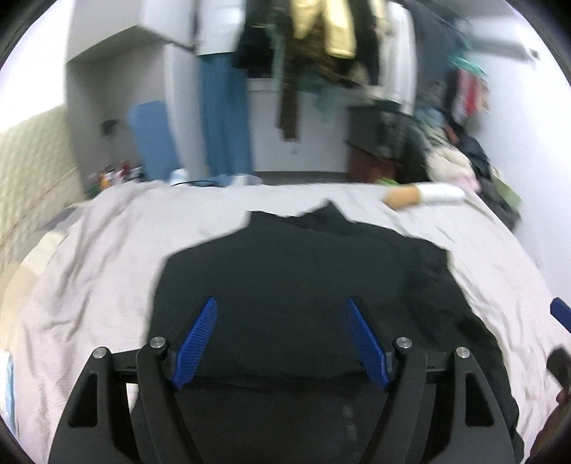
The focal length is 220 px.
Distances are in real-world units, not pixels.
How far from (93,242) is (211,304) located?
55.8cm

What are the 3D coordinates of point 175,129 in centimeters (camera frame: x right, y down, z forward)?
(-61.7, -64.9, 106.3)

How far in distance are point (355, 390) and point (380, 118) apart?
1.796 m

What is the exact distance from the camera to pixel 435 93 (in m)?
1.194

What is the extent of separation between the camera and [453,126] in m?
1.278

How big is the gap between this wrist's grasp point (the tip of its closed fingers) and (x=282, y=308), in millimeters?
134

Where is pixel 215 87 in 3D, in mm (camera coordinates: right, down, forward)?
(-555, -1300, 1492)

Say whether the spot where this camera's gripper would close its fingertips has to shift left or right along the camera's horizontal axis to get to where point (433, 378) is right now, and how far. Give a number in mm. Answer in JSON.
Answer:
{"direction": "right", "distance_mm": 58}

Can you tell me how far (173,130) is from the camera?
3.413ft

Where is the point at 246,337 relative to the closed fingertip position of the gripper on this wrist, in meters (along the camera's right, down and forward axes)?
(-0.040, 0.077, 0.105)

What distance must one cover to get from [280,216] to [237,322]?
0.961 feet

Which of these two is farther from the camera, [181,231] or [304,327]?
[181,231]

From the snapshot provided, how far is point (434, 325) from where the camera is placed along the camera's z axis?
223mm

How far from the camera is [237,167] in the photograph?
1.974 m

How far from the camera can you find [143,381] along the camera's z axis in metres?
0.049

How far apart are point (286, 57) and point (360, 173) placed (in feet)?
4.239

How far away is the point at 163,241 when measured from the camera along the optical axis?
1.629 feet

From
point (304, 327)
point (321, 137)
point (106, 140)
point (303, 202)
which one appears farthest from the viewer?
point (321, 137)

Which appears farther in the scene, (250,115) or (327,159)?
(327,159)

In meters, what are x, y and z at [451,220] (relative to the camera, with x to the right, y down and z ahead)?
(0.585, -0.069, 0.585)

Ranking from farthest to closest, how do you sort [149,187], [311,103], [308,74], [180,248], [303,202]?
[311,103] > [308,74] > [149,187] > [303,202] > [180,248]

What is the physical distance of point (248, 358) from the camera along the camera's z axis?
220 millimetres

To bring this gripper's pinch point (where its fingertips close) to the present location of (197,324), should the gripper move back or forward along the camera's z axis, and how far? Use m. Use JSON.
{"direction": "back", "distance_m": 0.045}

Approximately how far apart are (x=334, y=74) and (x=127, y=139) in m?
1.218

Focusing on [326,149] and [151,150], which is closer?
[151,150]

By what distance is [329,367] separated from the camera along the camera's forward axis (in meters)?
0.213

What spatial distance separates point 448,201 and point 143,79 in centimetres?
161.1
